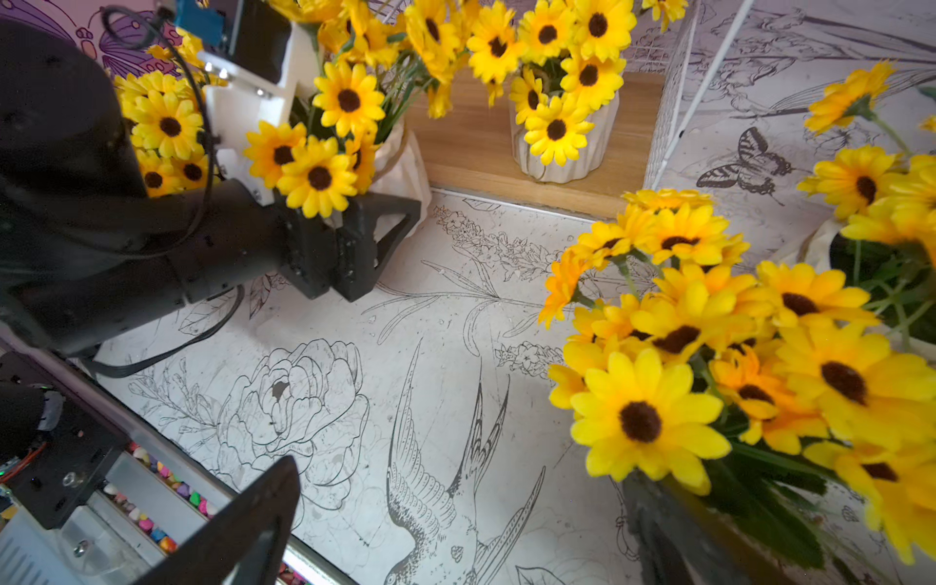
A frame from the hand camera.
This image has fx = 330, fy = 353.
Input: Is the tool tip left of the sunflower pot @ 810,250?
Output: Yes
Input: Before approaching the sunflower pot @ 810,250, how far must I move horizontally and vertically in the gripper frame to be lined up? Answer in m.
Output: The gripper should go 0.197m to the right and 0.022m up.
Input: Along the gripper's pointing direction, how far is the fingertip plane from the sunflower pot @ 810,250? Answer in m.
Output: 0.113m or so.
